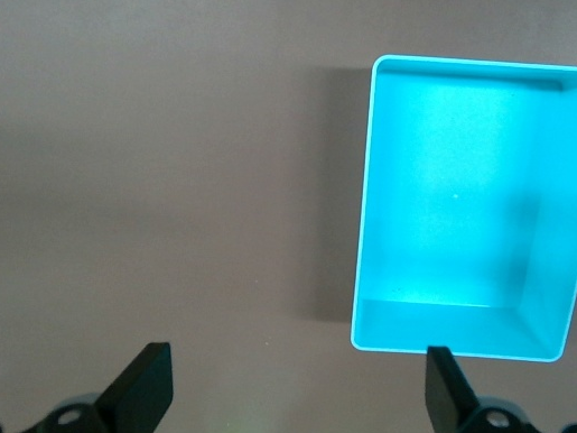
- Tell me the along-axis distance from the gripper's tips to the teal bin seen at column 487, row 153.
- 0.373 meters
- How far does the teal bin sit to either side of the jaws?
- 0.204 meters right
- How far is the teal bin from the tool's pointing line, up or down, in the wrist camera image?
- 0.070 meters up
